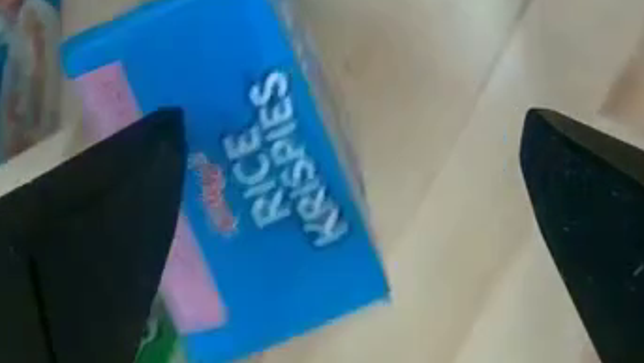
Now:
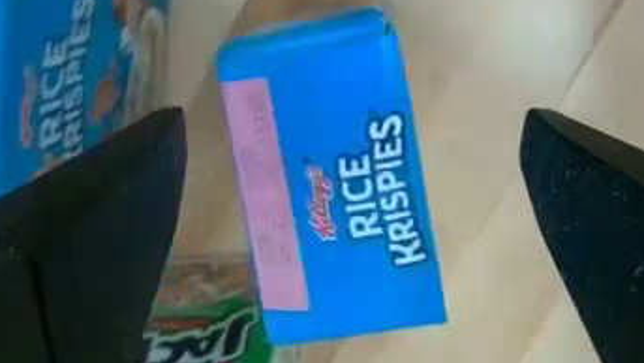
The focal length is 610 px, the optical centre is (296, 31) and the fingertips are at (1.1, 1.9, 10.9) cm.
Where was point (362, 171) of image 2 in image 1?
[252, 146]
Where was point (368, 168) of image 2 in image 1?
[259, 141]
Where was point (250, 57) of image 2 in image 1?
[107, 38]
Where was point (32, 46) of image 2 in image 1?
out of view
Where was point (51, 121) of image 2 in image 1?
out of view
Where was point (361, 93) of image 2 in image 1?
[235, 55]
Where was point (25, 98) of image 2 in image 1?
out of view
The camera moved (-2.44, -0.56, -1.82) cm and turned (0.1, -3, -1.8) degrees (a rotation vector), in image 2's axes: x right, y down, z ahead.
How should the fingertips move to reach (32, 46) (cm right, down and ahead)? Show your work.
In image 1: out of view, so can't triangulate
Depth by eye ≈ 15.3 cm
Right of the camera = (x - centre x) × depth / focal length = (32 - 296) × 15.3 / 610 = -6.6 cm
Down from the camera = (y - centre y) × depth / focal length = (46 - 31) × 15.3 / 610 = 0.4 cm
From the fingertips = (right, down, depth) - fingertips = (-6.6, 0.4, 15.3) - (1.1, 1.9, 10.9) = (-7.7, -1.5, 4.4) cm
Would closing now pinch that exact spot? no
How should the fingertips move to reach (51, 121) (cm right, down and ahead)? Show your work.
In image 1: out of view, so can't triangulate
Depth by eye ≈ 16.7 cm
Right of the camera = (x - centre x) × depth / focal length = (51 - 296) × 16.7 / 610 = -6.7 cm
Down from the camera = (y - centre y) × depth / focal length = (121 - 31) × 16.7 / 610 = 2.5 cm
From the fingertips = (right, down, depth) - fingertips = (-6.7, 2.5, 16.7) - (1.1, 1.9, 10.9) = (-7.8, 0.6, 5.8) cm
Would closing now pinch that exact spot? no
